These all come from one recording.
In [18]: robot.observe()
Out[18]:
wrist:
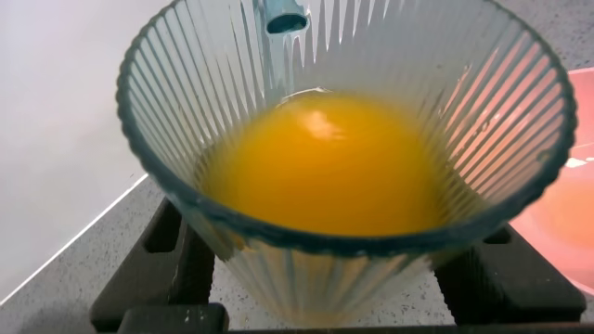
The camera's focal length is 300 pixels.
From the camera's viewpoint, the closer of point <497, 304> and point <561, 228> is point <497, 304>.
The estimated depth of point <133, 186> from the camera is 40.8 centimeters.
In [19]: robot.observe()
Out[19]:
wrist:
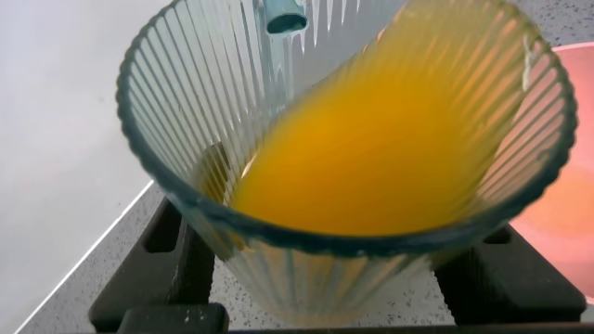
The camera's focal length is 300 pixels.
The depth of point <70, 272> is 40.4 centimeters.
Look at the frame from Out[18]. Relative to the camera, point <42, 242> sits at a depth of 38.1 centimeters.
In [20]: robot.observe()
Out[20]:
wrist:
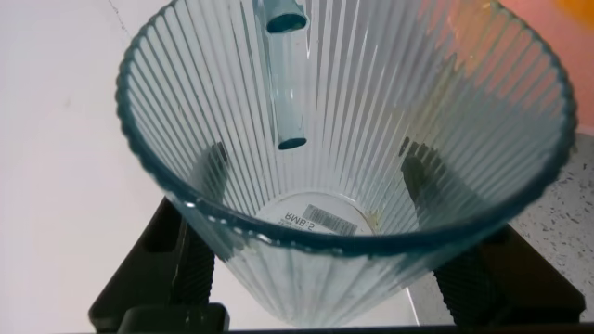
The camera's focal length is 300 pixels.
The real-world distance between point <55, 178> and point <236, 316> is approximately 30.9 centimeters.
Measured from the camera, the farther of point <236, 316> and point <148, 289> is point <236, 316>.
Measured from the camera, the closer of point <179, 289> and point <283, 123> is point <179, 289>.
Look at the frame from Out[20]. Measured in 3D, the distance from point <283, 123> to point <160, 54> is 6.2 centimeters.
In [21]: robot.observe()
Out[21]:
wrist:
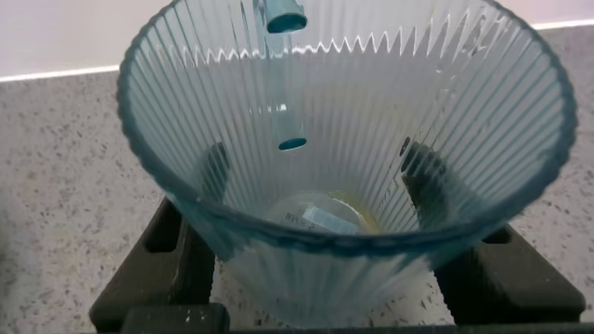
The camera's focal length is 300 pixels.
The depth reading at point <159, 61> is 7.9 centimeters.
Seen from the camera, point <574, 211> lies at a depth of 16.3 centimeters.
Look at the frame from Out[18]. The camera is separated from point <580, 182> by 20.8 centimeters.
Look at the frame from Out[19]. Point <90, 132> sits 33.6 centimeters from the camera.
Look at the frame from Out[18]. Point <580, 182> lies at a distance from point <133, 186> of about 46.4 centimeters.
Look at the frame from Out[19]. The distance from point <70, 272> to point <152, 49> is 45.6 centimeters.
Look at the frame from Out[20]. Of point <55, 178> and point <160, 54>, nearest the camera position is point <160, 54>.
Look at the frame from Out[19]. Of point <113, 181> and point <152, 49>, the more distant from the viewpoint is point <113, 181>.
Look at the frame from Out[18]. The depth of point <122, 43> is 31.0 centimeters.
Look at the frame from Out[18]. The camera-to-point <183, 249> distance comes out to 7.5 centimeters.
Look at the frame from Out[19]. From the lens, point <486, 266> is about 6.9 centimeters away.
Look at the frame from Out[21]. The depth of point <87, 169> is 19.3 centimeters.
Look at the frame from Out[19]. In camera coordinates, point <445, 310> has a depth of 20.2 centimeters.
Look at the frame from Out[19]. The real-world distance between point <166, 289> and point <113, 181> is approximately 37.3 centimeters.
